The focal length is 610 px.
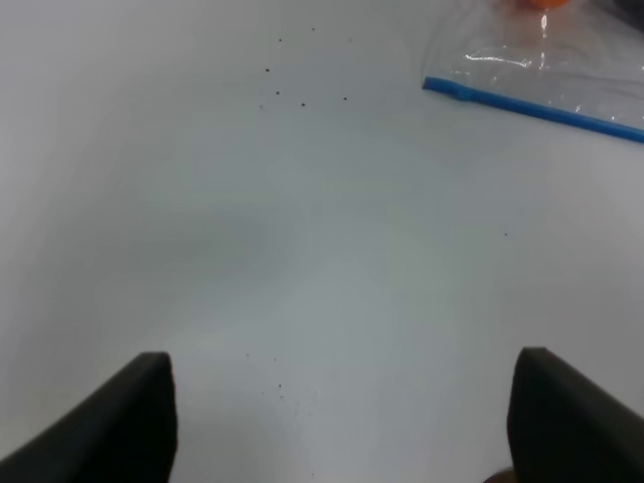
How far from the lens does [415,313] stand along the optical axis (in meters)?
0.382

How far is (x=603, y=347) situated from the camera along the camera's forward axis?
370mm

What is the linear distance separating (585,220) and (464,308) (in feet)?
0.384

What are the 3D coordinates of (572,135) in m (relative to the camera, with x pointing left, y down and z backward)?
(-0.190, -0.085, -0.479)

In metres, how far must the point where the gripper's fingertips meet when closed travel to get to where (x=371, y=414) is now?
0.231

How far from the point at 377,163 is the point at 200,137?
13.5 centimetres

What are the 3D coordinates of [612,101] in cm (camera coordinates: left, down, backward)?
(-23.1, -11.7, -49.9)

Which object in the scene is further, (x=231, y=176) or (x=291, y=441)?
(x=231, y=176)

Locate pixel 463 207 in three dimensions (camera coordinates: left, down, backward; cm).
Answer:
(-9.6, -2.7, -43.3)

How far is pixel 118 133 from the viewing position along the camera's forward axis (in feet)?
1.510

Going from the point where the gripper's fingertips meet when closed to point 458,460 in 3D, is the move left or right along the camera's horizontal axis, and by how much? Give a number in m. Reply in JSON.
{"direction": "right", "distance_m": 0.067}

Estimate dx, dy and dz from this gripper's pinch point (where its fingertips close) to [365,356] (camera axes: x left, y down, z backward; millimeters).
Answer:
(-19, 37, -241)

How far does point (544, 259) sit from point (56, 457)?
37.3 cm

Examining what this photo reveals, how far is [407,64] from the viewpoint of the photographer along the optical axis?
0.520 meters

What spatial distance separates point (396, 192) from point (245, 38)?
0.674 ft

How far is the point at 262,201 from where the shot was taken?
0.429 m

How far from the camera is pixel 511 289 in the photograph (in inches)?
15.52

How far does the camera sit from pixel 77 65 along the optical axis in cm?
50.3

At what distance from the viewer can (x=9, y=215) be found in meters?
0.415

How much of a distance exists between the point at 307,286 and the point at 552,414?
29.3 cm

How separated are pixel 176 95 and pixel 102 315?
197mm

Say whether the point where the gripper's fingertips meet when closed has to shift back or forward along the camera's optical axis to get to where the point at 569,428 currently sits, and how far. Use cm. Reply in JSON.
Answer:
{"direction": "back", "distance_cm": 2.5}

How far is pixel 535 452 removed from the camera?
11.2 cm

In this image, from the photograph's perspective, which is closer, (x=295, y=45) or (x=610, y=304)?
(x=610, y=304)
